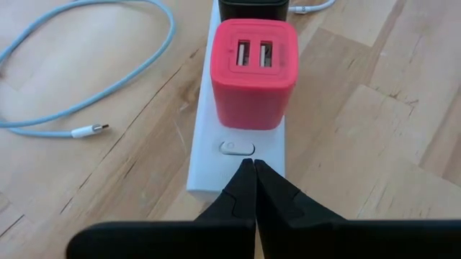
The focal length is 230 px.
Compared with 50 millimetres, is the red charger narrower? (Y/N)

Y

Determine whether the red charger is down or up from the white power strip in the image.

up

